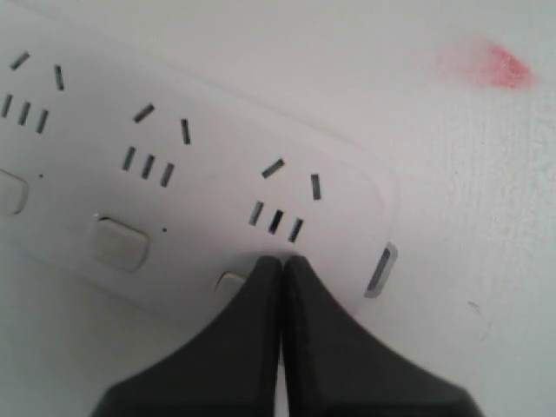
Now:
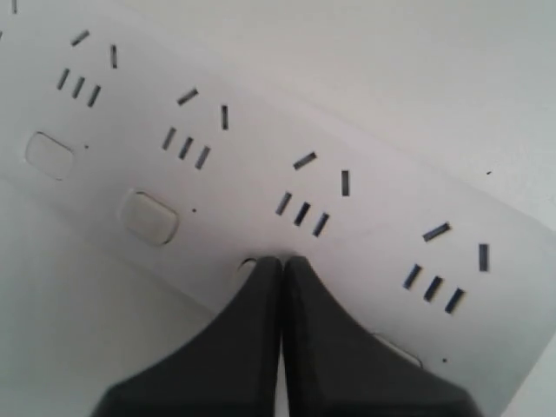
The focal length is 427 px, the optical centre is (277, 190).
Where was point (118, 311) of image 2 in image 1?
out of view
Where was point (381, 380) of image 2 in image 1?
on the gripper
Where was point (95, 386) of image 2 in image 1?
out of view
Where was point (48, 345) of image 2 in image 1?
out of view
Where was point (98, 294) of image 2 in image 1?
out of view
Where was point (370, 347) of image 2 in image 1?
on the gripper
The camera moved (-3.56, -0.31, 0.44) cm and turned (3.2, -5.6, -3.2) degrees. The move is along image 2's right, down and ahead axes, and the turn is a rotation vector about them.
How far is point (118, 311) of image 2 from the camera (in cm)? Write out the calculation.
Same point in image 1: out of view, so can't triangulate
Depth by eye ≈ 14.5 cm
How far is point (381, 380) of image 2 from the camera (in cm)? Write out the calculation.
Same point in image 1: it moves with the camera, so can't triangulate
Depth by eye ≈ 5.9 cm
